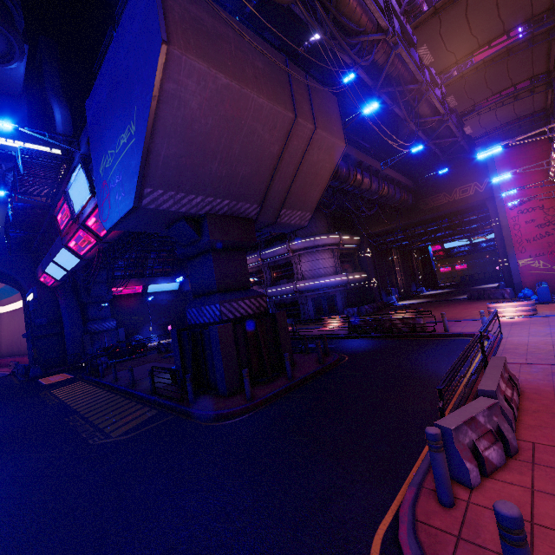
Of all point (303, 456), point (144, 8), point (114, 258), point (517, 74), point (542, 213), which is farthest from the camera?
point (114, 258)

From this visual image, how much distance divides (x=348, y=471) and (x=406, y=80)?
62.6 feet

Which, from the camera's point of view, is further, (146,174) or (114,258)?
(114,258)

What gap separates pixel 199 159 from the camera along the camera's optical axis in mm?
10242

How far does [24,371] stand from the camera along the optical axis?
82.5 ft

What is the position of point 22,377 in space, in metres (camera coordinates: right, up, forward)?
(-22.99, -9.02, 24.98)

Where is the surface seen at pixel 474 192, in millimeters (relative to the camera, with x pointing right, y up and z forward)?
(18784, 8050, 26422)

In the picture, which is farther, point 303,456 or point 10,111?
point 10,111

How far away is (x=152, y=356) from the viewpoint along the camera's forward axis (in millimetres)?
24453

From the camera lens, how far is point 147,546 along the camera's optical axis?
14.7 ft

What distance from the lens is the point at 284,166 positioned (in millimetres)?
13078

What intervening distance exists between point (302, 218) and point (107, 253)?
20858mm

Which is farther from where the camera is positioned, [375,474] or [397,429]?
[397,429]

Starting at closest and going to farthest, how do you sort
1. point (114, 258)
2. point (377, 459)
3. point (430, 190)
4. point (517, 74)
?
point (377, 459) < point (517, 74) < point (114, 258) < point (430, 190)

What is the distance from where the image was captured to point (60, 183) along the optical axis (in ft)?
58.3

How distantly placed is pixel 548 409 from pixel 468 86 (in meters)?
16.0

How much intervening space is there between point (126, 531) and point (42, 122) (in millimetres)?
61104

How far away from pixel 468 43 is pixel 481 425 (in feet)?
49.2

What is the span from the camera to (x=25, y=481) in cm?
716

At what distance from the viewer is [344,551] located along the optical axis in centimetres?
385

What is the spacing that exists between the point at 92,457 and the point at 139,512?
12.1ft

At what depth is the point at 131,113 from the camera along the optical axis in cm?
926

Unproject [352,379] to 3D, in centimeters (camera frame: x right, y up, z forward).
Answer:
(291, -395, 1075)
